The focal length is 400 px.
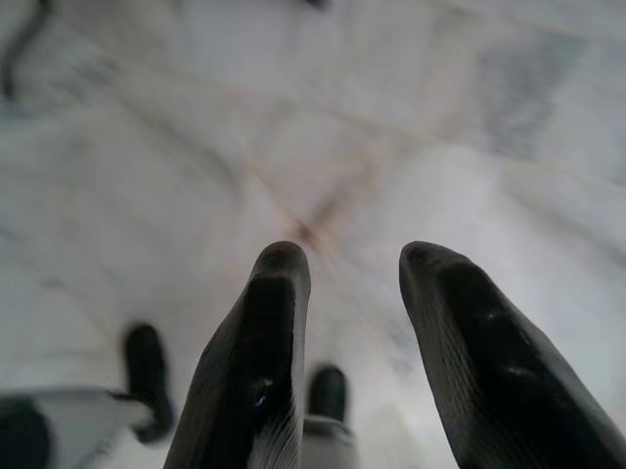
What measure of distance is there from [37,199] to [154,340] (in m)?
0.405

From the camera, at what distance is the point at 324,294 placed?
68.9 cm

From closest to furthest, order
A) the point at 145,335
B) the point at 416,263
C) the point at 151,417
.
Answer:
the point at 416,263 < the point at 151,417 < the point at 145,335

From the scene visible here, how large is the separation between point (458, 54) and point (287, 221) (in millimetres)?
475

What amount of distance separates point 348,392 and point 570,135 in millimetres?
640

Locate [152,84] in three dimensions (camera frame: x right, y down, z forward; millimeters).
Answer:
(-342, -311, 828)

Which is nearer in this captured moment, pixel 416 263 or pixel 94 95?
pixel 416 263

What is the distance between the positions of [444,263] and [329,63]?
2.611ft

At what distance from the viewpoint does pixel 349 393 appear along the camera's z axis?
2.185 ft

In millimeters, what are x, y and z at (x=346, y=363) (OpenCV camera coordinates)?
(54, 223, 672)

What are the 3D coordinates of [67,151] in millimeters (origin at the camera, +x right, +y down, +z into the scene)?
(-522, -170, 833)

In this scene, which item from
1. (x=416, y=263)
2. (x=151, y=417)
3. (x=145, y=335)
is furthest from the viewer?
(x=145, y=335)

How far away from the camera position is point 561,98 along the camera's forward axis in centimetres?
77.3

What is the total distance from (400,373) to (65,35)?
3.189 feet

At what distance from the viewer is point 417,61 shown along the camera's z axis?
2.556 ft

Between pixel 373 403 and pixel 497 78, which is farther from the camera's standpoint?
pixel 497 78

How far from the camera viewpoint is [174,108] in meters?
0.818

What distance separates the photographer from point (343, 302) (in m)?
0.685

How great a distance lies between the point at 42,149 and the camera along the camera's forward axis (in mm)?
838

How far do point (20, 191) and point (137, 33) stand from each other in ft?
1.369

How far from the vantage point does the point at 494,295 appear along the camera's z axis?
0.225 ft

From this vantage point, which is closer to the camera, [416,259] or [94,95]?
[416,259]

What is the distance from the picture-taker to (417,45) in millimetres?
785
